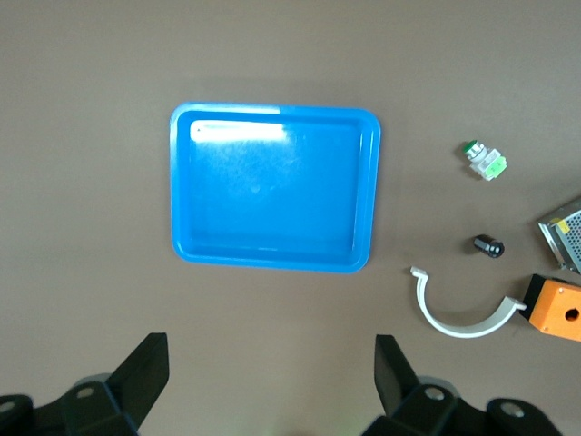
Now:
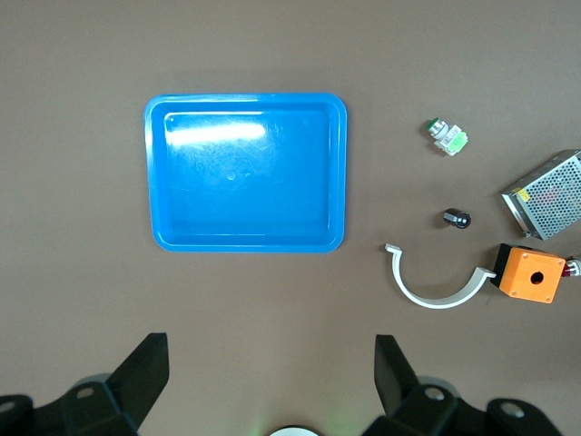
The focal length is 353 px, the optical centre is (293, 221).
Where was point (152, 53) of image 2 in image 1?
[181, 57]
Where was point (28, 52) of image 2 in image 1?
[58, 51]
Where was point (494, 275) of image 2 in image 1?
[524, 307]
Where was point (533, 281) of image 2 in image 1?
[567, 317]
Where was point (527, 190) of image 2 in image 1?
[568, 221]
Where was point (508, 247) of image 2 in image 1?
[542, 279]
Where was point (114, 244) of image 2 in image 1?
[132, 250]
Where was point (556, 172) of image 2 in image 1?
out of view
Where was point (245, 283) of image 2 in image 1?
[263, 298]
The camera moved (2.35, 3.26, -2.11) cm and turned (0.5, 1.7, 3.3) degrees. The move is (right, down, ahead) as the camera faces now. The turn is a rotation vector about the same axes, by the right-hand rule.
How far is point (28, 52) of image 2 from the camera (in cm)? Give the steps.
Same point in image 1: (58, 51)
Lens distortion: small
Without the rotation = (58, 51) rotated by (-0.5, -1.7, -3.3) degrees = (34, 66)
Shift in y = 66 - 52 = 14 px
Pixels from centre = 66 - 221 = -155 px
Depth = (focal length · move down - pixels from centre · move ahead) / shift = (353 · 3.26 - (-155) · (-2.11)) / 14 = (1150.78 - 327.05) / 14 = 823.73 / 14 = 58.8 cm
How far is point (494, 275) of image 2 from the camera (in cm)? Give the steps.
Same point in image 1: (524, 307)
Lens distortion: small
Without the rotation = (524, 307) rotated by (-0.5, -1.7, -3.3) degrees = (514, 296)
Shift in y = 296 - 275 = 21 px
Pixels from centre = 296 - 221 = 75 px
Depth = (focal length · move down - pixels from centre · move ahead) / shift = (353 · 3.26 - 75 · (-2.11)) / 21 = (1150.78 - (-158.25)) / 21 = 1309.03 / 21 = 62.3 cm
